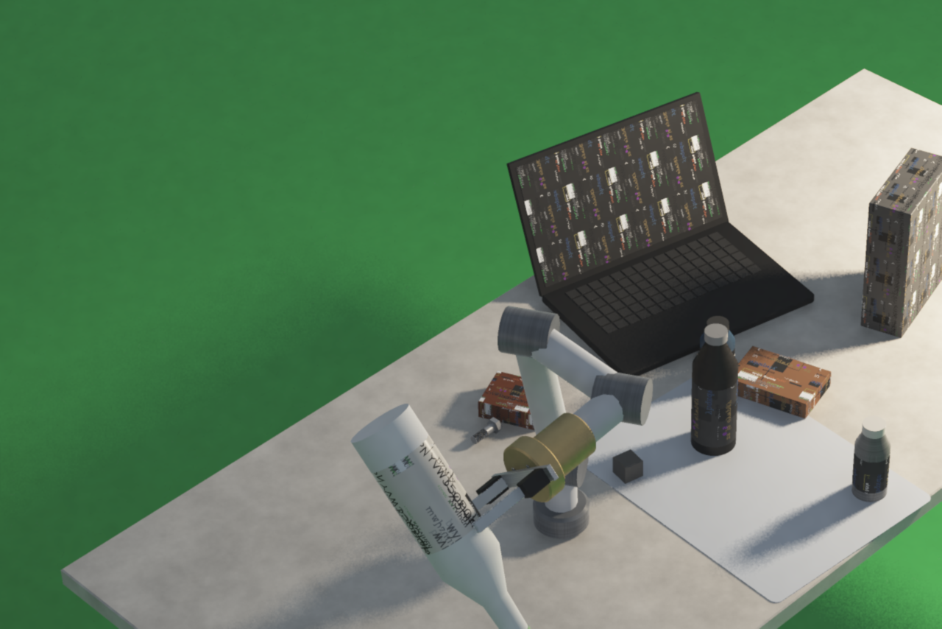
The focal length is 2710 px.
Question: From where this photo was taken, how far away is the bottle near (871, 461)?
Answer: 11.4 ft

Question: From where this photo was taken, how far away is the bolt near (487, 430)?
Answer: 11.9 ft

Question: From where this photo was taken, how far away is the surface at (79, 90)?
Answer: 19.8 ft

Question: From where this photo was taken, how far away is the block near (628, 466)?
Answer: 11.6 ft

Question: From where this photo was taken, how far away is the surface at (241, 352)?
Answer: 17.3 ft

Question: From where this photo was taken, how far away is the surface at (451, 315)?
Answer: 17.6 ft

